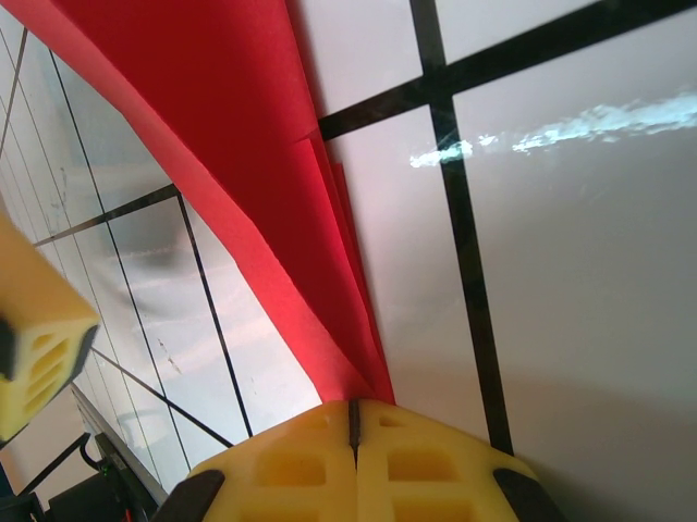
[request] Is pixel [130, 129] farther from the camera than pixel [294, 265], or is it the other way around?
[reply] Probably pixel [130, 129].
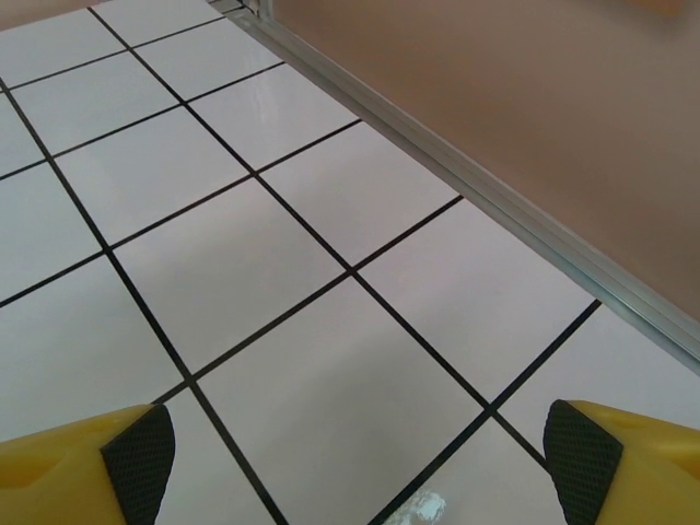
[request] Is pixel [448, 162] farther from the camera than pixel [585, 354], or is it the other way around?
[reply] Probably pixel [448, 162].
